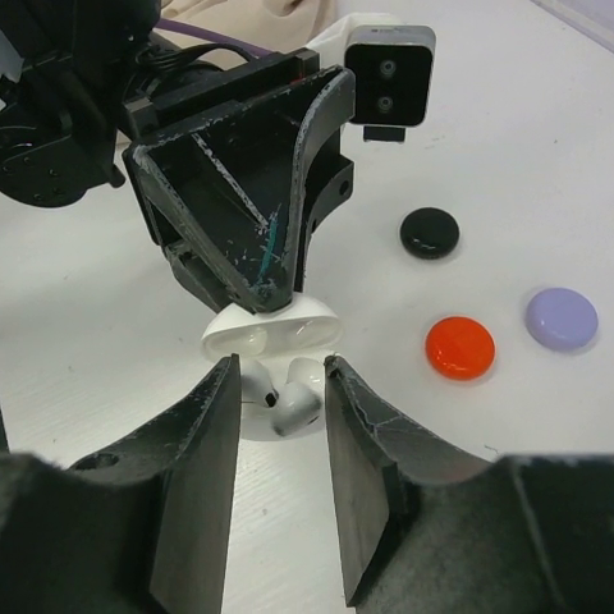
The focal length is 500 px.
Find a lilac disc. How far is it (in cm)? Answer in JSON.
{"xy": [560, 319], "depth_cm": 36.3}
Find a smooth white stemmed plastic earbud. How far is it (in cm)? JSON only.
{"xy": [298, 406], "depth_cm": 15.5}
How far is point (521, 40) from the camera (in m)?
0.564
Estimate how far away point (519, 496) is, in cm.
3.4
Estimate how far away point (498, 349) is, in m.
0.374
